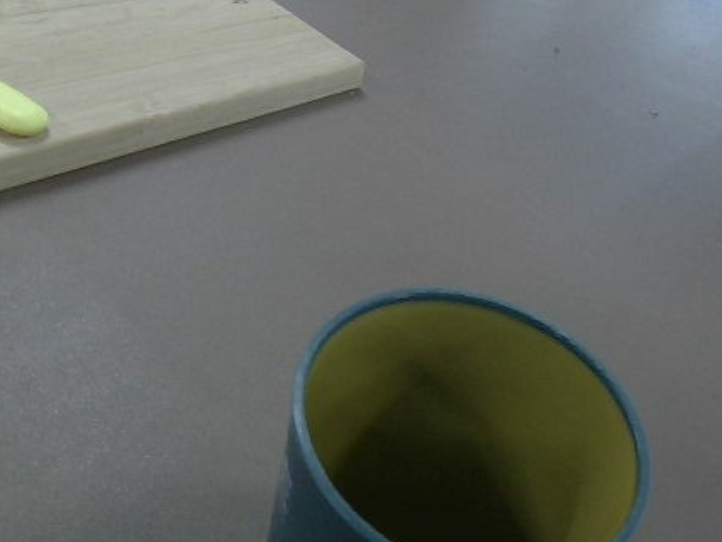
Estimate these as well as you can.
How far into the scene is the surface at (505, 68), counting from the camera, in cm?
About 55.9 cm.
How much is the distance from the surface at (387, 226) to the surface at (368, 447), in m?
Approximately 0.177 m.
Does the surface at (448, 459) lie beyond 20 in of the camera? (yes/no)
no
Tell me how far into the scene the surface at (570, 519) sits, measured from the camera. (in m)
Somewhere near 0.198 m.
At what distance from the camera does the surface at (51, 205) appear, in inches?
Depth: 13.6 in.
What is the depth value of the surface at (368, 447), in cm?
About 22.5 cm from the camera.
